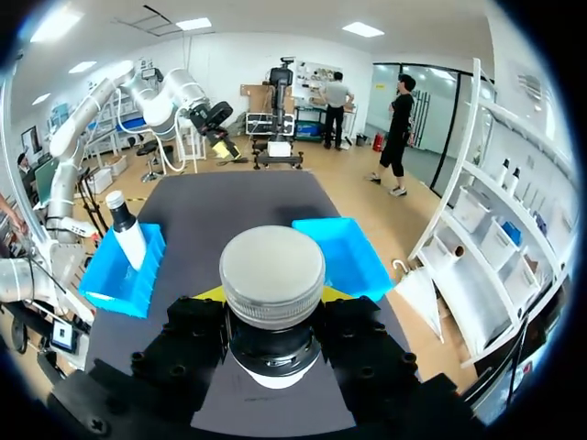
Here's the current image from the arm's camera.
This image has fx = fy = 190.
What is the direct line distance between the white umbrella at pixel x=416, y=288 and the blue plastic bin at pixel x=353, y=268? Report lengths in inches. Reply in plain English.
They're about 44 inches apart.
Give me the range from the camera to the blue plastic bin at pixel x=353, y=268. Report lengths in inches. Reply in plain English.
The camera is 17 inches from the blue plastic bin at pixel x=353, y=268.
